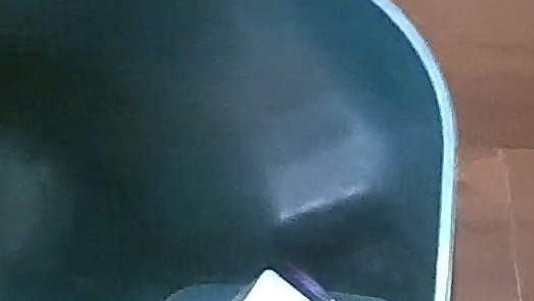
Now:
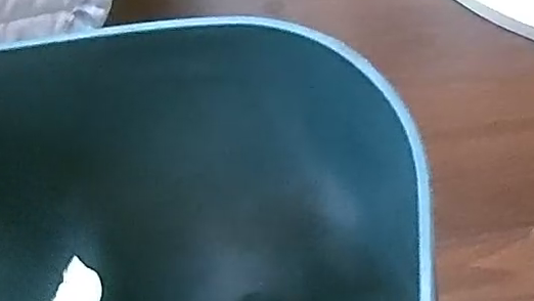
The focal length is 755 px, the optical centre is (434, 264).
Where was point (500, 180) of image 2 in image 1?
[479, 100]
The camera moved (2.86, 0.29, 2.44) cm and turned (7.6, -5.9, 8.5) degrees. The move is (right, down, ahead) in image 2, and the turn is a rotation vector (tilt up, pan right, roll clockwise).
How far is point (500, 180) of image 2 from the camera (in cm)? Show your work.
Match in image 1: (479, 100)
Lens distortion: small
Corrected for the turn = (479, 100) rotated by (-7.6, 5.9, -8.5) degrees = (539, 191)
Parallax in x = 539 - 500 = 39 px
Pixels from centre = 539 - 434 = 105 px
Depth = (focal length × move right - pixels from centre × move ahead) / parallax = (755 × 2.86 - 105 × 2.44) / 39 = (2159.3 - 256.2) / 39 = 1903.1 / 39 = 48.8 cm
